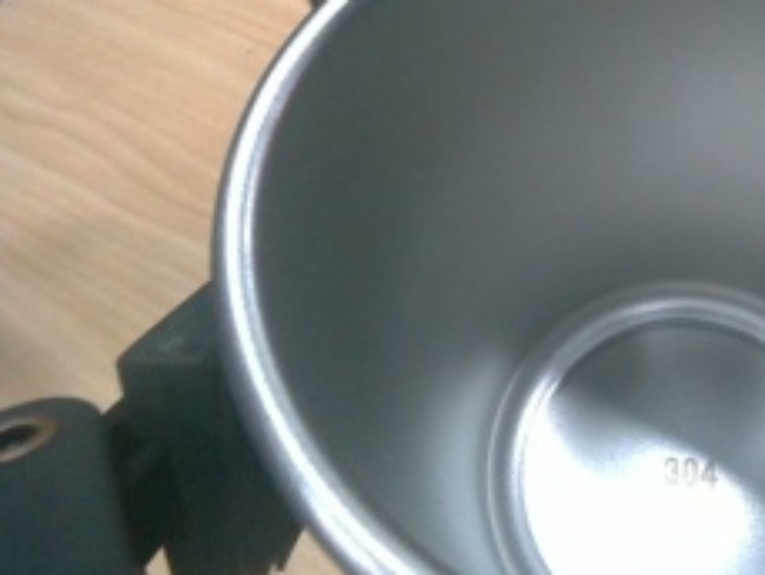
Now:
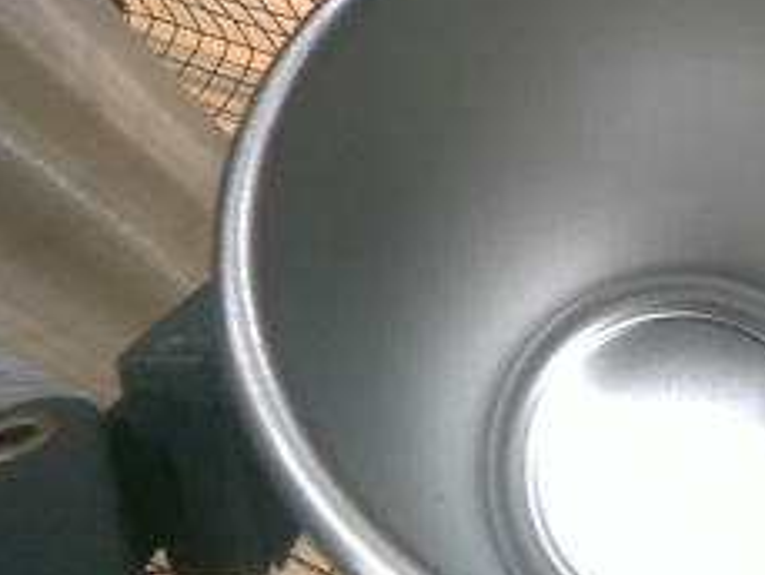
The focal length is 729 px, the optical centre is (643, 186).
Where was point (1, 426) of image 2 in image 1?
on the gripper
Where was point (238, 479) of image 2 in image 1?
on the gripper
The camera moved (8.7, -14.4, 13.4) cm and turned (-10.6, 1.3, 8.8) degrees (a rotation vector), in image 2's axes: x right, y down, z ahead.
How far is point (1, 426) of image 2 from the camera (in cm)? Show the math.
In image 1: it moves with the camera, so can't triangulate
Estimated depth ≈ 6.0 cm
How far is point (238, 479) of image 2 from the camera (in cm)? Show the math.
In image 1: it moves with the camera, so can't triangulate
Estimated depth ≈ 6.5 cm
